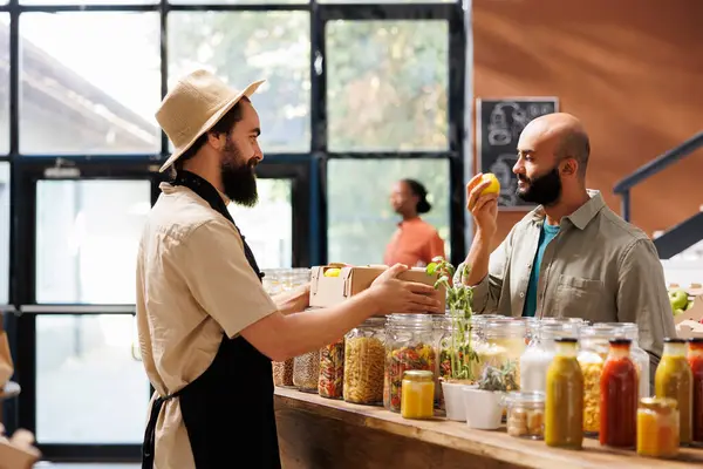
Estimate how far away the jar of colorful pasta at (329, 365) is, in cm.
266.0
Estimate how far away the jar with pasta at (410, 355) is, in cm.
235.5
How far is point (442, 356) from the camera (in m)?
2.36
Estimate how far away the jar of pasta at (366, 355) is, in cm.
251.8
